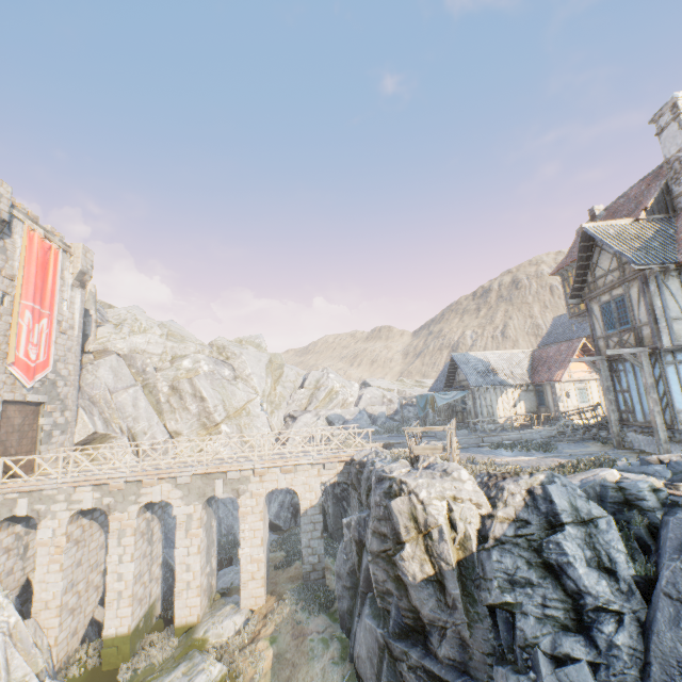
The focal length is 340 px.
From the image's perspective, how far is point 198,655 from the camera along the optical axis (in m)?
13.8

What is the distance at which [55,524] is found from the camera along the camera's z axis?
15.9 m

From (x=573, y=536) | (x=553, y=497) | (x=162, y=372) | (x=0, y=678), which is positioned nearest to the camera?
(x=573, y=536)

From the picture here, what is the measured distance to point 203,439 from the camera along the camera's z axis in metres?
31.8

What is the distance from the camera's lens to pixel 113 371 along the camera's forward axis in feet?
93.8

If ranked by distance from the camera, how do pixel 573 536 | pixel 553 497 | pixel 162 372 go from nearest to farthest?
pixel 573 536 → pixel 553 497 → pixel 162 372

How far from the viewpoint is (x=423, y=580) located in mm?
9648

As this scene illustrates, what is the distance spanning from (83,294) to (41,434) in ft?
32.1

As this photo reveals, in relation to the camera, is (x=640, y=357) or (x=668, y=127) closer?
(x=640, y=357)

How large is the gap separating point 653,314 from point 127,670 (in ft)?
85.5

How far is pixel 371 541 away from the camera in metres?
11.9

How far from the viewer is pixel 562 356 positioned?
1037 inches

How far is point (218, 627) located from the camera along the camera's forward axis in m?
15.4

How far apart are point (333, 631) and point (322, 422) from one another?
72.5 feet

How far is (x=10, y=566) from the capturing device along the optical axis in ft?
53.8

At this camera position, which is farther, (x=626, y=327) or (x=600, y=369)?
(x=600, y=369)

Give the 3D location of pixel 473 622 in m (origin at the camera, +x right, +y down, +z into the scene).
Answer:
(3.30, 7.01, 8.48)

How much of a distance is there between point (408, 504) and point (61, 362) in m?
22.9

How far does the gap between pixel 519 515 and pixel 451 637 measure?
3620 millimetres

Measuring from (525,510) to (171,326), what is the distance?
40433 millimetres

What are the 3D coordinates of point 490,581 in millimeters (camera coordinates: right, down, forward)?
(3591, 5764, 8180)

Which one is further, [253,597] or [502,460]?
[253,597]

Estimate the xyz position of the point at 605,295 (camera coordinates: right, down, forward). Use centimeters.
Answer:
(1194, -204, 1538)
